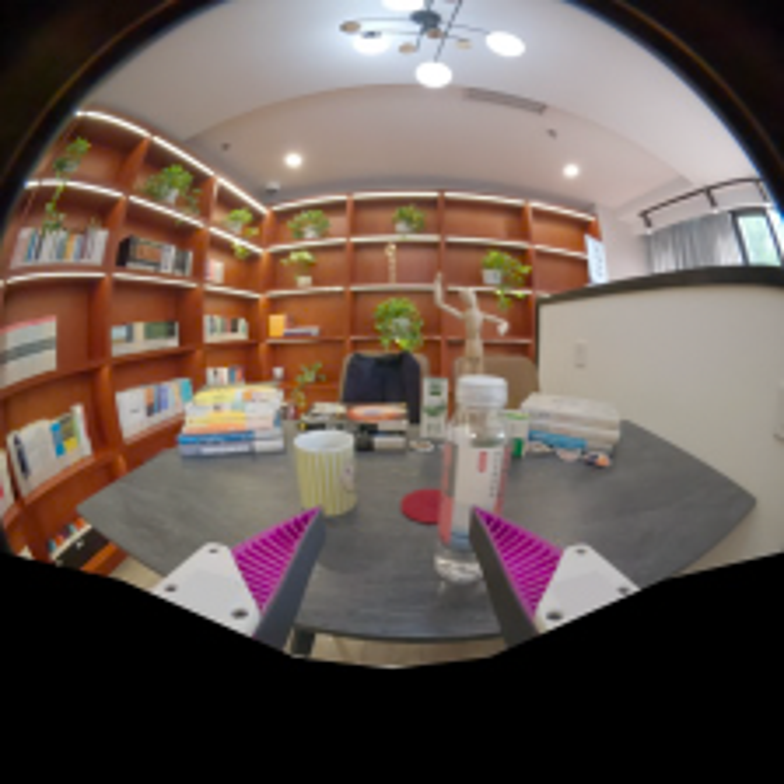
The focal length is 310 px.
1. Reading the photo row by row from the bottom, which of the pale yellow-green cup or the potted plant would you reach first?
the pale yellow-green cup
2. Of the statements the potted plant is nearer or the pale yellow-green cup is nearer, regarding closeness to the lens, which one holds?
the pale yellow-green cup is nearer
